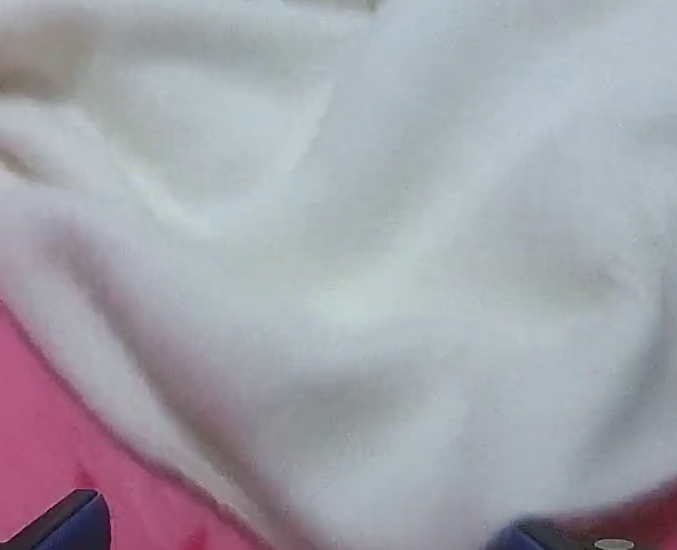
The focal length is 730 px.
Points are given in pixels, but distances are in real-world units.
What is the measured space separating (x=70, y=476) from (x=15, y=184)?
0.115 m

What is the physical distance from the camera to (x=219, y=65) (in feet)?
0.897

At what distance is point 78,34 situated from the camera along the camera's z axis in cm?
27.0

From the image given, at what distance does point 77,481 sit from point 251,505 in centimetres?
5.6

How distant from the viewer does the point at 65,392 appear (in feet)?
0.719

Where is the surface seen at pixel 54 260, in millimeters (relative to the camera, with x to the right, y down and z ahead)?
(-88, -5, 217)

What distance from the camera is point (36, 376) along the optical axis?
0.727 feet

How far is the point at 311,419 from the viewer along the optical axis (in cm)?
15.6

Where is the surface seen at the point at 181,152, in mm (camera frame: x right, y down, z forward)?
(-57, -45, 263)

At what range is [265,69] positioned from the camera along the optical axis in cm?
27.3

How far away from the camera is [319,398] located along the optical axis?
6.21 inches

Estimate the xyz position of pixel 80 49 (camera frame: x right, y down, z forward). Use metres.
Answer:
(-0.102, -0.092, 0.273)

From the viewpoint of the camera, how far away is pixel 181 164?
0.261m

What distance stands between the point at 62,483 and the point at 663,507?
17.9 cm

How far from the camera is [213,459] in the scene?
193mm
